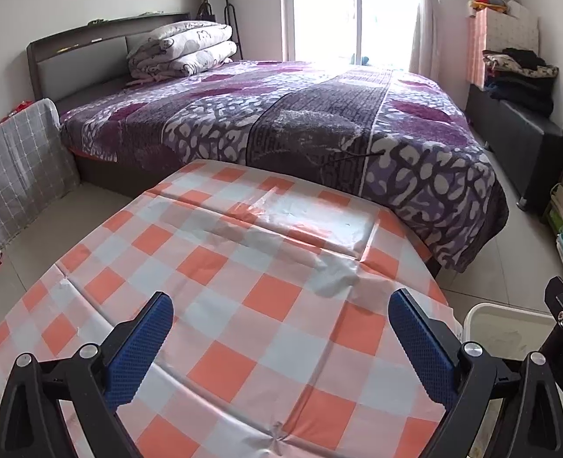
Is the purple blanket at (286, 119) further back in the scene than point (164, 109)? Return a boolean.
false
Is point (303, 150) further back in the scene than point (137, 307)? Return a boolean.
true
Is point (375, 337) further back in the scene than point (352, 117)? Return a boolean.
false
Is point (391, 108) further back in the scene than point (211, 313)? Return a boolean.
true
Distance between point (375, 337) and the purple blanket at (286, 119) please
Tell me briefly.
Straight line: 47.9 cm.
